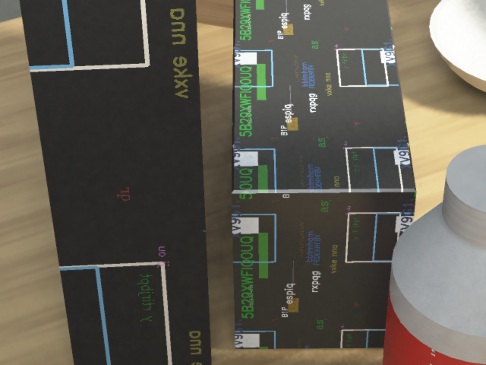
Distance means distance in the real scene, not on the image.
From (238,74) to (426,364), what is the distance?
0.134m

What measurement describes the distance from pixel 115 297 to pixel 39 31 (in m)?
0.107

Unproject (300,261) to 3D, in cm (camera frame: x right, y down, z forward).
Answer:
(1.9, 2.7, 43.6)

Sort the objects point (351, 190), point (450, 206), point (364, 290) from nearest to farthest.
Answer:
1. point (450, 206)
2. point (351, 190)
3. point (364, 290)

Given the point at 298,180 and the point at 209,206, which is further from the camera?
the point at 209,206

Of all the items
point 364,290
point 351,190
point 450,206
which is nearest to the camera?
point 450,206

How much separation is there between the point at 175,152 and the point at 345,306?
0.324 feet

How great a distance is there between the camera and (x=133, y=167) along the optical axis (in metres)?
0.390

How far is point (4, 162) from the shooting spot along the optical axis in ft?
1.791

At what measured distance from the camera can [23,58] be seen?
1.975ft

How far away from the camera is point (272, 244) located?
431 mm

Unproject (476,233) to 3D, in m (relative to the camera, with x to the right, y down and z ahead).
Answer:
(0.064, 0.014, 0.357)

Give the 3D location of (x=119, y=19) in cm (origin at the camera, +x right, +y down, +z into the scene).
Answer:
(-3.4, -4.5, 35.5)

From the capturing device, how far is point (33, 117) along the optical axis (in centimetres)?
56.9

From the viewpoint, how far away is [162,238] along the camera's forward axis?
410mm

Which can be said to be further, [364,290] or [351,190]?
[364,290]

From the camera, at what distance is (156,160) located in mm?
389

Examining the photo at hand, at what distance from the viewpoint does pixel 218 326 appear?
18.69 inches

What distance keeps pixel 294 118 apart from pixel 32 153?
0.498 feet

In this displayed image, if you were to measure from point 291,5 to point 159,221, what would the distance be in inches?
5.03

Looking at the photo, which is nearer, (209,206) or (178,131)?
(178,131)

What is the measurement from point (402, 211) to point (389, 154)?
2.0 centimetres

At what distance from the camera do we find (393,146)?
0.431m
